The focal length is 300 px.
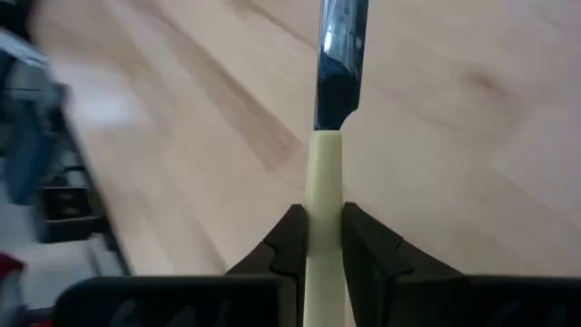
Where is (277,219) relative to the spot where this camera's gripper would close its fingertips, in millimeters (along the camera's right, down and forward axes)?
(-19, 12, 55)

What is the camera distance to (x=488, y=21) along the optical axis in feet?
0.371

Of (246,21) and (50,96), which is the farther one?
(50,96)

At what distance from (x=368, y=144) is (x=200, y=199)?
0.123m

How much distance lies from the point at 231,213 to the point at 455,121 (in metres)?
0.132

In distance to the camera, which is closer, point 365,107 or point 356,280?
point 356,280

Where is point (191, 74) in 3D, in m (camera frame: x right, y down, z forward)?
(-0.075, -0.067, 0.216)

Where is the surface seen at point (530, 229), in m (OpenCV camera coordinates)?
(0.084, 0.023, 0.102)

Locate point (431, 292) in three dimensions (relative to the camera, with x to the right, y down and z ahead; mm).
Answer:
(22, 20, 45)

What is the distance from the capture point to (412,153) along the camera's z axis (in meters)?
0.126

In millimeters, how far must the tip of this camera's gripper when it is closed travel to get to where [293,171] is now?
54

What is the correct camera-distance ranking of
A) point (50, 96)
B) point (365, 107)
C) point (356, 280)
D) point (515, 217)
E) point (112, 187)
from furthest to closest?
point (50, 96) > point (112, 187) > point (365, 107) > point (515, 217) > point (356, 280)

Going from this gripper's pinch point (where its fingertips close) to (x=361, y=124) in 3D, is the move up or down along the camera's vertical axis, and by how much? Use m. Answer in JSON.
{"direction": "up", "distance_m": 0.038}

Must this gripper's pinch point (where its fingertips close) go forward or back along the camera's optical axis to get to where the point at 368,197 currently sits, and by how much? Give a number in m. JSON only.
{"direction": "forward", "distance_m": 0.027}

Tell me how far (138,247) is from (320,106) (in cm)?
22.2

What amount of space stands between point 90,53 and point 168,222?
0.776 ft

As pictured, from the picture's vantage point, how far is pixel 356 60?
0.086 m

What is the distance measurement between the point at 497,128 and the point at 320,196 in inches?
2.95

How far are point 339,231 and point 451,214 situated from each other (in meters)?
0.055

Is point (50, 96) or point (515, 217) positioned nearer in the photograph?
point (515, 217)

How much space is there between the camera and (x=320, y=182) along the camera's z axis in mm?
91

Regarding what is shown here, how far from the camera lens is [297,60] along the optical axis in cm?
16.3

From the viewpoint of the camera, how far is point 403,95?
13.0 cm

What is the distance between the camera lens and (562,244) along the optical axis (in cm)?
9.7

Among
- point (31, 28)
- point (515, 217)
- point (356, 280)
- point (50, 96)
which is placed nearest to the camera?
point (356, 280)

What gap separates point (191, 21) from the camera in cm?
22.1

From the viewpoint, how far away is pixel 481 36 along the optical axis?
0.114 meters
